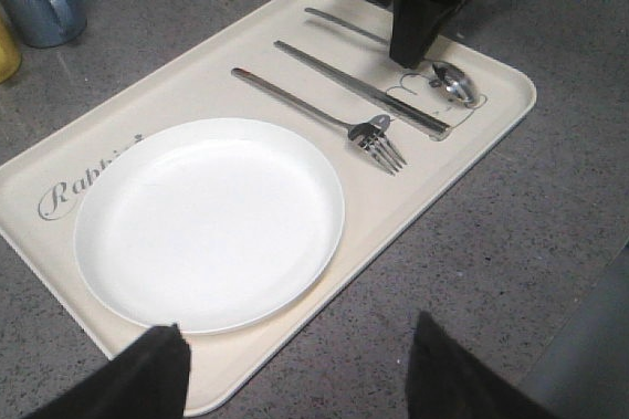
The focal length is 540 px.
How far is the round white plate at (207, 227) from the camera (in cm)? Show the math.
Real span ≈ 18.1 cm
Opposite edges: (79, 269), (338, 183)
Span in the image = √((338 − 79)² + (269 − 183)²) = 273 px
Distance from the camera = focal length × real span / span in the image = 540 × 18.1 / 273 = 35.8 cm
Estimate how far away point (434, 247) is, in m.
0.37
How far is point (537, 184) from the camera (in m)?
0.39
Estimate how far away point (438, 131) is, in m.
0.42
